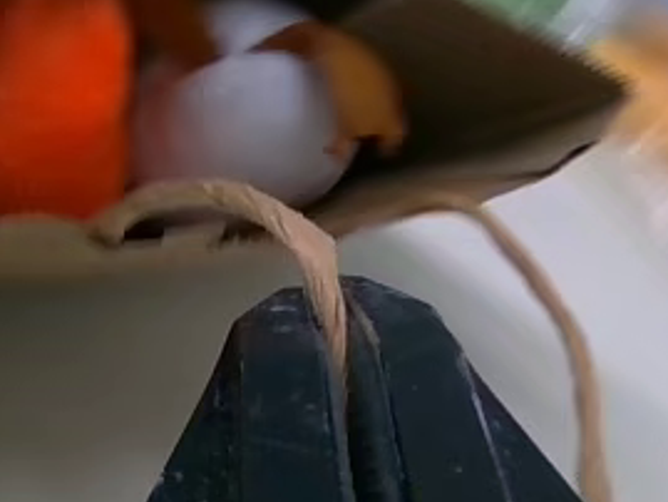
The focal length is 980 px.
Q1. What is the distance between the camera and the surface at <482, 488> (meters)? A rough figure will do.
A1. Approximately 0.07 metres.

Q2. What distance separates the surface at <331, 175> from the camera (meters)? A rough figure will do.
A2. The surface at <331, 175> sits about 0.25 metres away.

Q3. Say whether the surface at <430, 356> sits closer to the lens than the surface at <45, 3> does.
A3. Yes

